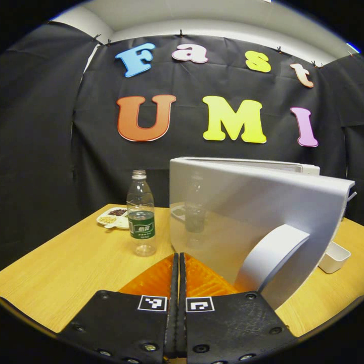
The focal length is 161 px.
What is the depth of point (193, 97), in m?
0.715
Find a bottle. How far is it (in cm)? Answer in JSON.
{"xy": [141, 215], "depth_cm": 31.4}
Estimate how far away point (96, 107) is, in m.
0.654
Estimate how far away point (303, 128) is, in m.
0.698
